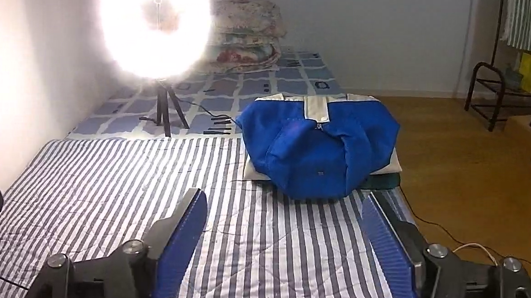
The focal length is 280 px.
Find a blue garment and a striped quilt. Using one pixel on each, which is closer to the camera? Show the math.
Blue garment: at (311, 160), depth: about 51.5 cm
Striped quilt: at (283, 290), depth: about 35.6 cm
Depths: 35.6 < 51.5
Answer: striped quilt
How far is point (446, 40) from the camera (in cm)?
176.8
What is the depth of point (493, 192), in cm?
95.8
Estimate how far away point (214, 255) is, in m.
0.41
